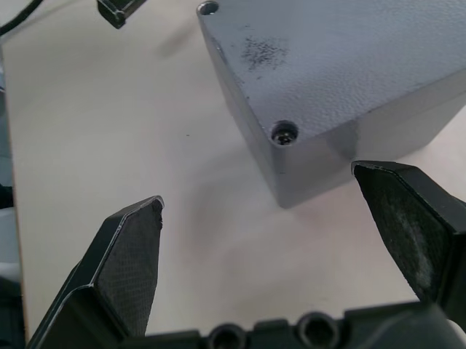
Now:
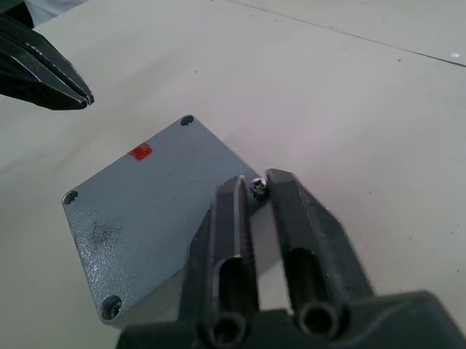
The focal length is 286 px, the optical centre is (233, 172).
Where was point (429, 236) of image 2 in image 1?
out of view
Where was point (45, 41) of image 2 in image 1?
out of view
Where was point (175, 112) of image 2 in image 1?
out of view
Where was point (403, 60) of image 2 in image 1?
out of view
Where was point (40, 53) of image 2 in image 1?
out of view
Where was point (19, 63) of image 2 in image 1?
out of view
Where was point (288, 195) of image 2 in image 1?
on the gripper
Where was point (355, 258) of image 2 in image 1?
on the gripper
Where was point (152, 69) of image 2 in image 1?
out of view
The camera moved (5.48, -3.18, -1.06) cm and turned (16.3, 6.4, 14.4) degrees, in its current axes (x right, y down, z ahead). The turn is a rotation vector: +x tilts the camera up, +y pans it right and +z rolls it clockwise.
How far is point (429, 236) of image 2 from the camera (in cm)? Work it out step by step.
In image 1: out of view, so can't triangulate
Estimated depth ≈ 13.6 cm
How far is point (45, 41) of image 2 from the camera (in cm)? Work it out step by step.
In image 1: out of view, so can't triangulate
Estimated depth ≈ 12.0 cm
